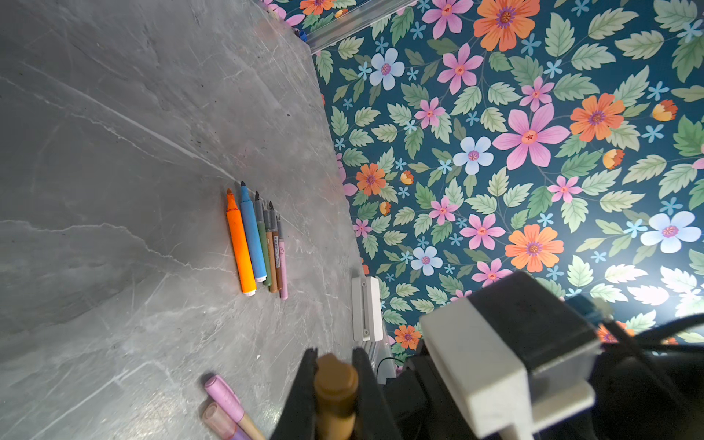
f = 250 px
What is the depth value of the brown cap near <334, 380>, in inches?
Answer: Somewhere near 2.8 inches.
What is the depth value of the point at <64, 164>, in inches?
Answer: Somewhere near 6.8 inches.
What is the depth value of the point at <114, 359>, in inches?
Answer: Somewhere near 7.1 inches.
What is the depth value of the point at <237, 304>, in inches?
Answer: Somewhere near 11.5 inches.
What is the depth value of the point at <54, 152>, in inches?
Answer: Somewhere near 6.6 inches.
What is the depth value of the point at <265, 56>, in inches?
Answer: Somewhere near 16.9 inches.
